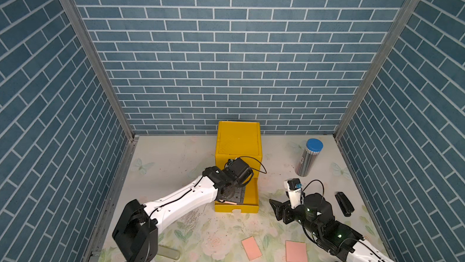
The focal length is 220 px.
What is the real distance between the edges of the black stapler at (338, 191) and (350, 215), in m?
0.109
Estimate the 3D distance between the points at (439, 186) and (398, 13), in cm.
63.3
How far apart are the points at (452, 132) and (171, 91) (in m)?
1.048
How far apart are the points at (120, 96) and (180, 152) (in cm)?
40.3
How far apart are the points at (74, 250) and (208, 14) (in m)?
1.008
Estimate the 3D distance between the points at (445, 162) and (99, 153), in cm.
127.4
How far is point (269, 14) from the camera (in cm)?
80.2
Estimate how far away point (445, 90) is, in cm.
66.2
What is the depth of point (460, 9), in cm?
61.7
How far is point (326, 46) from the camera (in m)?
0.896
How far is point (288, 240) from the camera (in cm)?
86.6
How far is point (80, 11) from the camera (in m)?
0.793
